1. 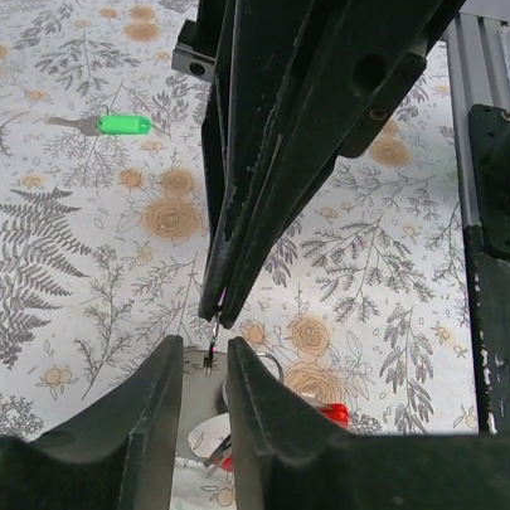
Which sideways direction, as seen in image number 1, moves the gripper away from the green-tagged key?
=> Right
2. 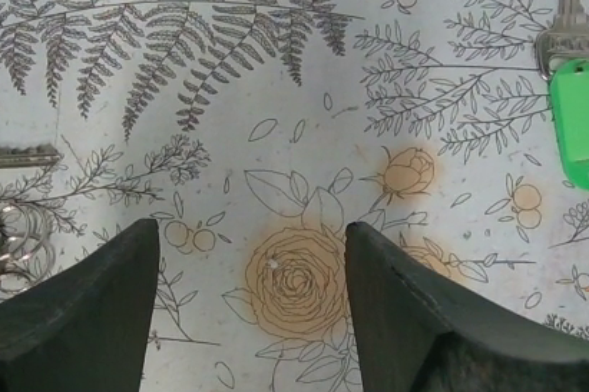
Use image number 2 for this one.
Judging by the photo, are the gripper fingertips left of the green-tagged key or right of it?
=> Left
